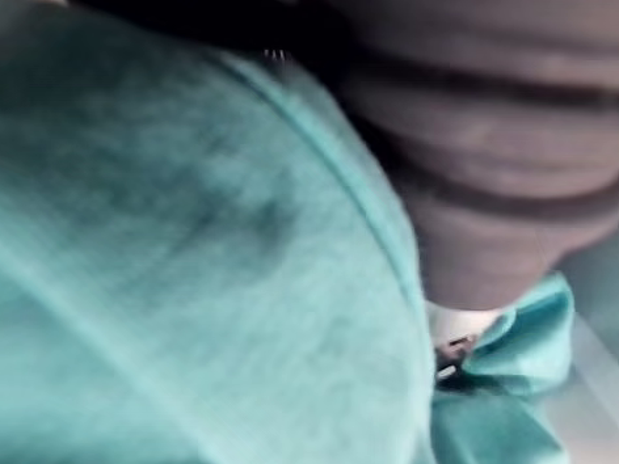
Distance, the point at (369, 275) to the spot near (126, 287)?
roughly 0.033 m
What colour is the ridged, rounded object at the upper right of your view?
Dark greyish brown
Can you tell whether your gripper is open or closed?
No, I can't clearly make out the gripper's jaws in this view, so I can't tell.
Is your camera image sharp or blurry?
The image is blurry, with soft edges and little fine detail.
